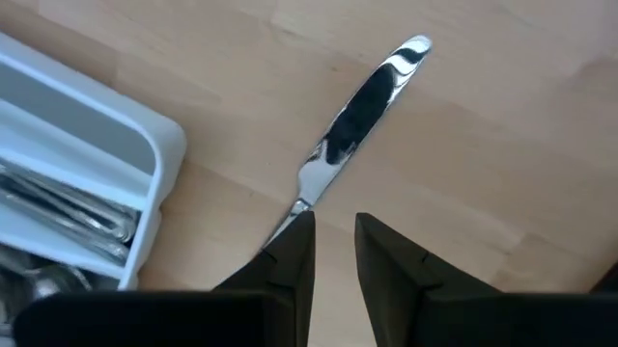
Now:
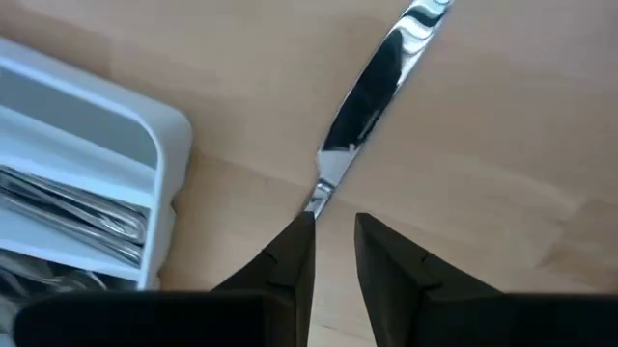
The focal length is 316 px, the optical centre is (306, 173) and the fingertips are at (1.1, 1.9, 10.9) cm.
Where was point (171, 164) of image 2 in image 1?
[167, 171]
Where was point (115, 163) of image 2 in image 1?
[110, 165]
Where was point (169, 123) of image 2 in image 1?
[167, 134]
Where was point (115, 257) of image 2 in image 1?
[100, 254]
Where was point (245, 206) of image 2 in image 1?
[228, 215]
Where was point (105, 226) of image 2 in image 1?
[93, 225]
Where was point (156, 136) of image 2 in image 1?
[157, 147]
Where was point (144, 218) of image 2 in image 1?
[131, 219]
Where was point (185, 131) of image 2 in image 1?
[182, 142]
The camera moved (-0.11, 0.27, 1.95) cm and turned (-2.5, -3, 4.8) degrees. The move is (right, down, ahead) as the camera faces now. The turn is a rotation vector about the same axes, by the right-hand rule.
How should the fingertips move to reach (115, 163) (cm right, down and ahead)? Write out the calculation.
Same point in image 1: (110, 165)
Lens distortion: small
With the camera's turn undone = (110, 165) rotated by (2.5, 3, -4.8) degrees = (131, 167)
Parallax in x = 131 − 115 = 16 px
Pixels from centre = 131 − 306 = -175 px
Depth = (focal length × move right − pixels from centre × move ahead) ÷ parallax = (316 × (-0.11) − (-175) × 1.95) ÷ 16 = (-34.76 − (-341.25)) ÷ 16 = 306.49 ÷ 16 = 19.2 cm
Right of the camera ≈ -11.8 cm
Down from the camera ≈ -0.6 cm
Offset = (right, down, depth) − fingertips = (-11.8, -0.6, 19.2) − (1.1, 1.9, 10.9) = (-12.9, -2.5, 8.3) cm
If I closed now, would that point be between the fingertips? no
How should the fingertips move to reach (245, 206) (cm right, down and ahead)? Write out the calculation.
Same point in image 1: (228, 215)
Lens distortion: small
With the camera's turn undone = (228, 215) rotated by (2.5, 3, -4.8) degrees = (249, 206)
Parallax in x = 249 − 245 = 4 px, too small to triangulate
Depth ≈ 19.6 cm
Right of the camera = (x − centre x) × depth ÷ focal length = (245 − 306) × 19.6 ÷ 316 = -3.8 cm
Down from the camera = (y − centre y) × depth ÷ focal length = (206 − 173) × 19.6 ÷ 316 = 2.0 cm
Offset = (right, down, depth) − fingertips = (-3.8, 2.0, 19.6) − (1.1, 1.9, 10.9) = (-4.9, 0.1, 8.7) cm
If I closed now, would that point be between the fingertips? no
